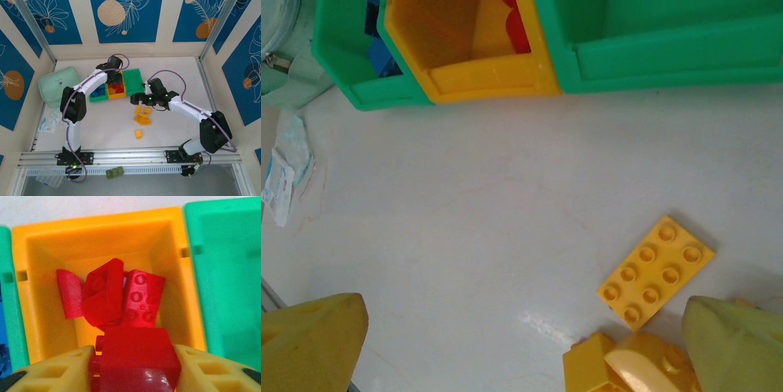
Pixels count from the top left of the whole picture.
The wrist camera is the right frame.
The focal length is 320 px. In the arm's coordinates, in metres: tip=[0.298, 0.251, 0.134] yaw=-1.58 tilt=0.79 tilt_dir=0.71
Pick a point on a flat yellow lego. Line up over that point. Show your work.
Flat yellow lego: pixel (656, 273)
Going straight down, the gripper lands at: (629, 270)
Offset right in the picture: about 0.014 m
Offset up in the picture: about -0.001 m
Picture right, in the arm's axes = (cos(yaw), sin(yaw)) = (cos(-1.58), sin(-1.58)) = (-0.009, -1.000)
Picture up, in the arm's axes = (-sin(yaw), cos(yaw)) = (1.000, -0.009)
Move = offset right * picture right + offset up * picture up = 0.014 * (-0.009, -1.000) + (-0.001) * (1.000, -0.009) = (-0.001, -0.014) m
Goal = tip + move = (0.298, 0.251) + (-0.001, -0.014) = (0.297, 0.237) m
Distance to move = sqrt((-0.001)^2 + (-0.014)^2) = 0.014 m
Lined up before the move (within 0.02 m)? 0.014 < 0.02, so yes
